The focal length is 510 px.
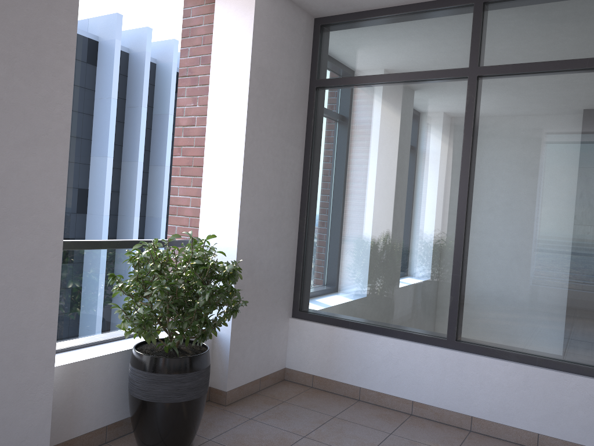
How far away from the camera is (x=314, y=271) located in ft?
13.4

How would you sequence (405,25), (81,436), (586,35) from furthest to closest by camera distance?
(405,25), (586,35), (81,436)

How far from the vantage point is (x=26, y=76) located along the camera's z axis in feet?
7.05

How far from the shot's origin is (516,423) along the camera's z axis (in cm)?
324

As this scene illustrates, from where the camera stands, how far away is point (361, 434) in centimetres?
320

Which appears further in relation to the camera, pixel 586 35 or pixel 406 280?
pixel 406 280

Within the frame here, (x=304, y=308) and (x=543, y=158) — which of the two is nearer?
(x=543, y=158)

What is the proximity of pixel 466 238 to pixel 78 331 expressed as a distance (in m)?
2.49

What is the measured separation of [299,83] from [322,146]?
509mm

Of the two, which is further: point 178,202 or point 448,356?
point 178,202

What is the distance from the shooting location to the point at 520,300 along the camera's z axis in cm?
330

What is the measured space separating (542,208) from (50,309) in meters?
2.86

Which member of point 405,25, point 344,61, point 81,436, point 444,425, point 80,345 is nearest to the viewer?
point 81,436

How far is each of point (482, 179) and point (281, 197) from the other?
56.6 inches

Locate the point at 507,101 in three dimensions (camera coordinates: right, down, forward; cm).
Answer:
(138, -79, 337)

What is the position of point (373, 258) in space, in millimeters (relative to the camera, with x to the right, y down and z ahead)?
(568, 265, 3828)

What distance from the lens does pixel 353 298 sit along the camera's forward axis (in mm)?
3904

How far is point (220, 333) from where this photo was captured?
353 cm

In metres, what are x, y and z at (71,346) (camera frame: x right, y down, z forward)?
(-1.24, 0.68, 2.83)

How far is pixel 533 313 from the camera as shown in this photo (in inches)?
128

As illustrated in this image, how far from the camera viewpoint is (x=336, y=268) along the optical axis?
3.98 m

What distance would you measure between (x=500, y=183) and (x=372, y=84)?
3.92 ft

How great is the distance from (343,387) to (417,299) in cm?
88
